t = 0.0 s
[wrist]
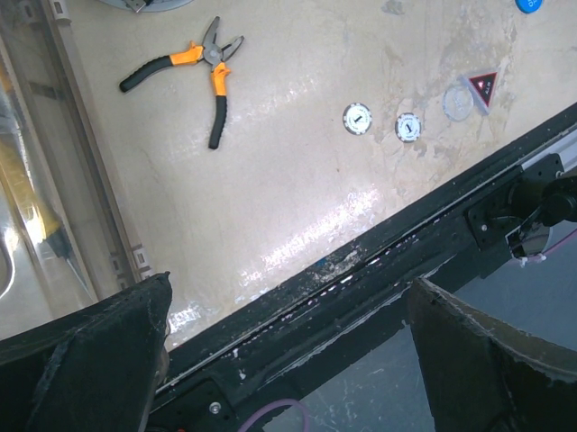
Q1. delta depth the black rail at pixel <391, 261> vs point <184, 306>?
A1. The black rail at pixel <391, 261> is farther by 71 millimetres.

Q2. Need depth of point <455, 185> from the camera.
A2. It's 552 millimetres away.

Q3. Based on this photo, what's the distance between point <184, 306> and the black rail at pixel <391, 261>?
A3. The distance is about 276 millimetres.

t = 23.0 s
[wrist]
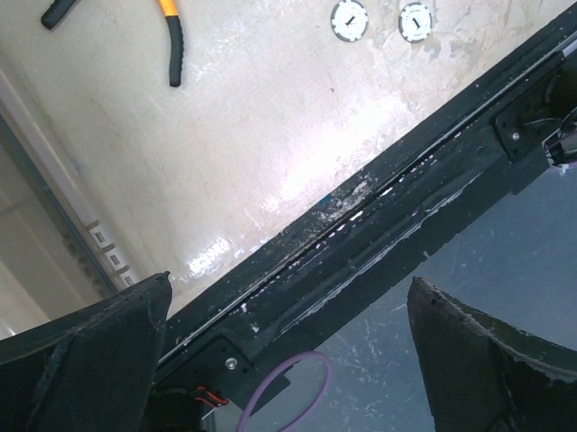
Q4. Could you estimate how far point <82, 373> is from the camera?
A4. 90 millimetres or so.

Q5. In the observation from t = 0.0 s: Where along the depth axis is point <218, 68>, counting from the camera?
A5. 429 millimetres, roughly.

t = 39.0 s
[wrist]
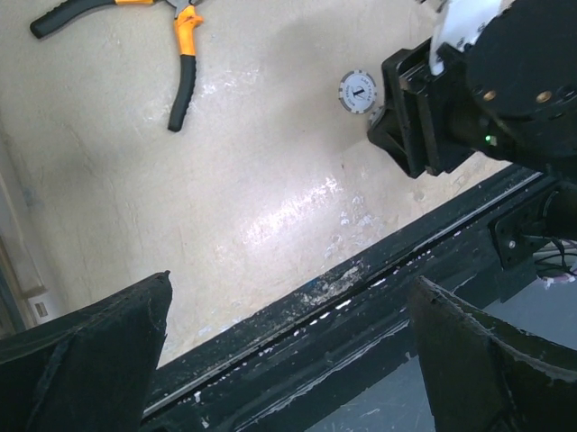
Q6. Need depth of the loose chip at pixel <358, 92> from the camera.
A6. The depth is 367 millimetres.

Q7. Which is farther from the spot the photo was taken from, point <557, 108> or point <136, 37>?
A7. Point <136, 37>.

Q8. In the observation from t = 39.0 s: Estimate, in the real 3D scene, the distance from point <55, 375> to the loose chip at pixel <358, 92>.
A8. Looks like 343 millimetres.

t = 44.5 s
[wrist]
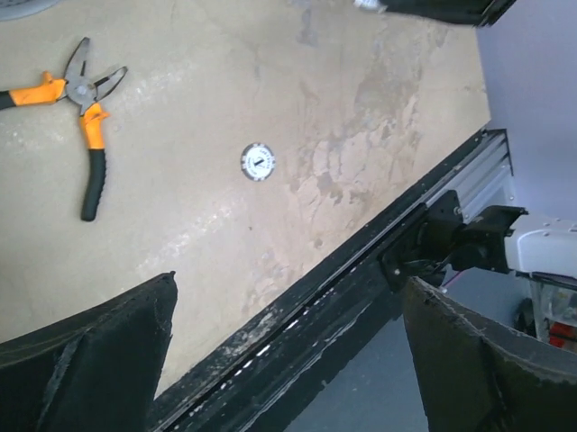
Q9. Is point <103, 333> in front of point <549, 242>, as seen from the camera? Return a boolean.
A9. True

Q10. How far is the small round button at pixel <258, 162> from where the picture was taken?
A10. I'd say 418 millimetres.

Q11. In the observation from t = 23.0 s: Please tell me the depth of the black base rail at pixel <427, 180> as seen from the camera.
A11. Close to 464 millimetres.

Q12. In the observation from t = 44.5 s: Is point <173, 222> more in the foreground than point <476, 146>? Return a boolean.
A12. True

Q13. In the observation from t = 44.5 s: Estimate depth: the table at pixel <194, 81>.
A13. 372 millimetres.

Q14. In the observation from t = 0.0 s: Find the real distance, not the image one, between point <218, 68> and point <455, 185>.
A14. I'd say 362 millimetres.

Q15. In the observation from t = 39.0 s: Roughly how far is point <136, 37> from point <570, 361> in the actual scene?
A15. The distance is about 331 millimetres.

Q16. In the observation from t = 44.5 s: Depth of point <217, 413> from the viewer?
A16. I'd say 421 millimetres.

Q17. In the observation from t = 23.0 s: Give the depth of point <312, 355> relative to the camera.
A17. 479 millimetres, roughly.

